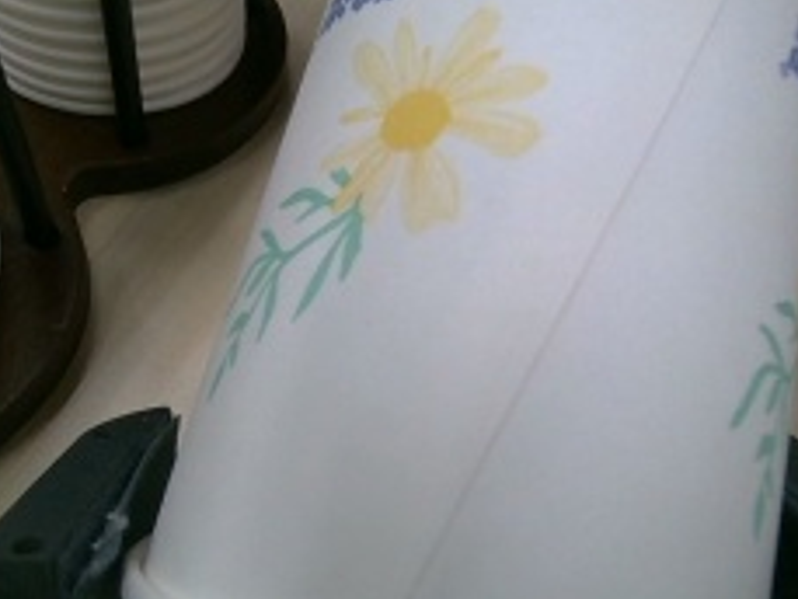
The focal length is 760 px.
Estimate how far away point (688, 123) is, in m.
0.052
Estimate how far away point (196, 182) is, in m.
0.206
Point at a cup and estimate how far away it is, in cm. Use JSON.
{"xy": [503, 370], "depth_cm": 5.0}
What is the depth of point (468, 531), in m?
0.050
